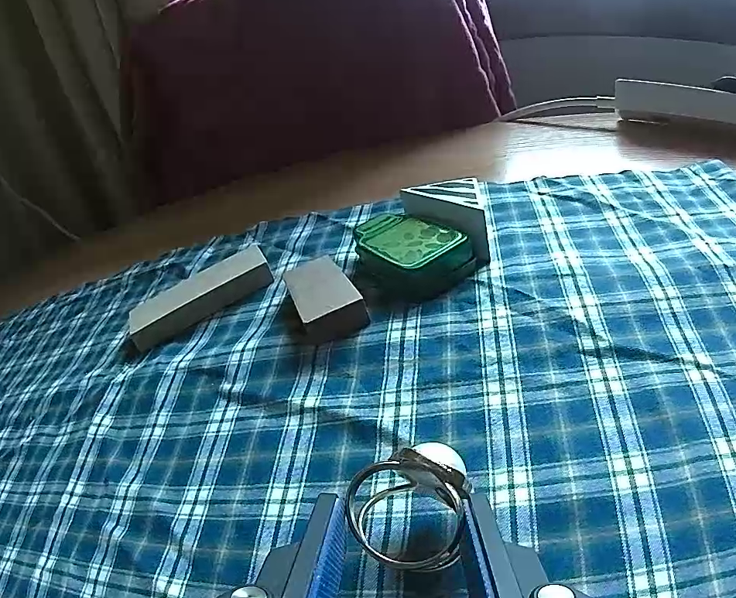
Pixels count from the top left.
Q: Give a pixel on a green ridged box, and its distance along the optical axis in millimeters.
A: (411,246), 236 mm
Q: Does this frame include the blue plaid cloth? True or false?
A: true
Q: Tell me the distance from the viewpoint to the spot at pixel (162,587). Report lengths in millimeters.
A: 134 mm
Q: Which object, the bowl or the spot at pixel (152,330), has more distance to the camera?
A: not in this picture
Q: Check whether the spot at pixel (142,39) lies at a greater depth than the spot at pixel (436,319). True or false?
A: true
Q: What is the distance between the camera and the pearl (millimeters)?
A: 138 mm
